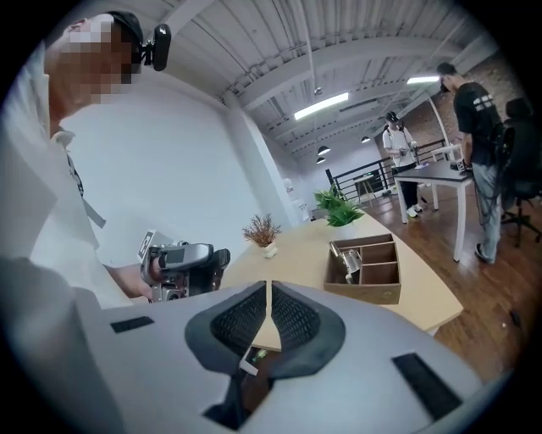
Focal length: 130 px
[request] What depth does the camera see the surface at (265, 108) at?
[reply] About 7.2 feet
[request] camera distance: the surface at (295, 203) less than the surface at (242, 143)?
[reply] No
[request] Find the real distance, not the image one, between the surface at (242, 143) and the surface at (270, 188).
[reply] About 2.5 feet
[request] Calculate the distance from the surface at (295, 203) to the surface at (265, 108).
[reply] About 6.9 feet
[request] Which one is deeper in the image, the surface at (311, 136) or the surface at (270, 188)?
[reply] The surface at (311, 136)
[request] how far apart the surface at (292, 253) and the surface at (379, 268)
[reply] About 1.6 feet
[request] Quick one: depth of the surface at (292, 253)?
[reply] About 2.3 feet
